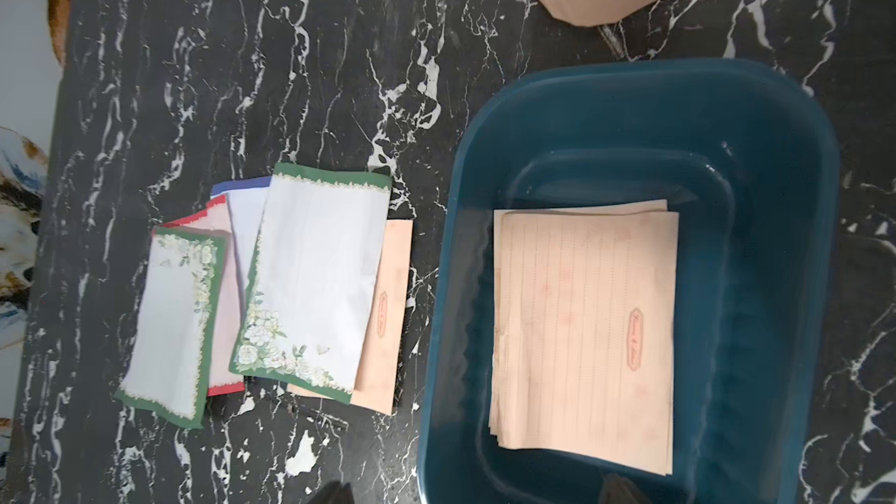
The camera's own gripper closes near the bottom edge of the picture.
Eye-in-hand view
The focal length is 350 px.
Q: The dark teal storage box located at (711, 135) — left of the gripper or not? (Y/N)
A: N
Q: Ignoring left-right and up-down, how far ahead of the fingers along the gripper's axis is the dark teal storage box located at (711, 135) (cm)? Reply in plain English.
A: Estimated 13.3 cm.
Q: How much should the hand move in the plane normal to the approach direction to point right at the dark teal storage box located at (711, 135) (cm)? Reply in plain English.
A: Shift 11.8 cm to the right and 7.9 cm up.
